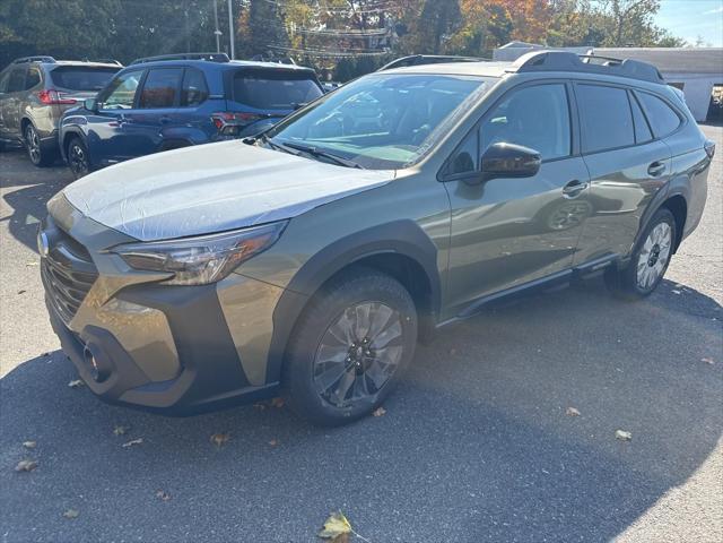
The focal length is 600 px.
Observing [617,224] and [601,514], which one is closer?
[601,514]

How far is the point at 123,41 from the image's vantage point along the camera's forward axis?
30062 mm

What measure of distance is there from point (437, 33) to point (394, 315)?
50.4 metres

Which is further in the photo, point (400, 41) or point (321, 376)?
point (400, 41)

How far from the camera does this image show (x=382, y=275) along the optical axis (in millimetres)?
3045

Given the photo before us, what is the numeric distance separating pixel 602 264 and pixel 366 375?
2249 millimetres

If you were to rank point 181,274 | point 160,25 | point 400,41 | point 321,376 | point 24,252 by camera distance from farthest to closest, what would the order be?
point 400,41 → point 160,25 → point 24,252 → point 321,376 → point 181,274

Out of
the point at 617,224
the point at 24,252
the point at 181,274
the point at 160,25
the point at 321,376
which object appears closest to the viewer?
the point at 181,274

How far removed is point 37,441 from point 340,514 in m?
1.57

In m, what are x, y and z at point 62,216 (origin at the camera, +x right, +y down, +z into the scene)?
(-1.49, -0.27, 2.98)

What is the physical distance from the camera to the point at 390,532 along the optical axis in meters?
2.47

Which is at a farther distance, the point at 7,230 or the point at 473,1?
the point at 473,1

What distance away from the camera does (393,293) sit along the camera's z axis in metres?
3.07

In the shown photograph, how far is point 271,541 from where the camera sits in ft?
7.87

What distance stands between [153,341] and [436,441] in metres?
1.51

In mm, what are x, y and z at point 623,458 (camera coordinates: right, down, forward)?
(1327, 948, 3023)

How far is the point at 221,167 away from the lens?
132 inches

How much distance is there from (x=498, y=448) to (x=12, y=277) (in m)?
4.26

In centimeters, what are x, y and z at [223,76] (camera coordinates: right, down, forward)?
(-153, -215, 658)

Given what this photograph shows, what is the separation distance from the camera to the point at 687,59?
38.4 m

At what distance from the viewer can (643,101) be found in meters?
4.65

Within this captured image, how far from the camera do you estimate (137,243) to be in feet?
8.18

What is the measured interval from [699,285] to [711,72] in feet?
127
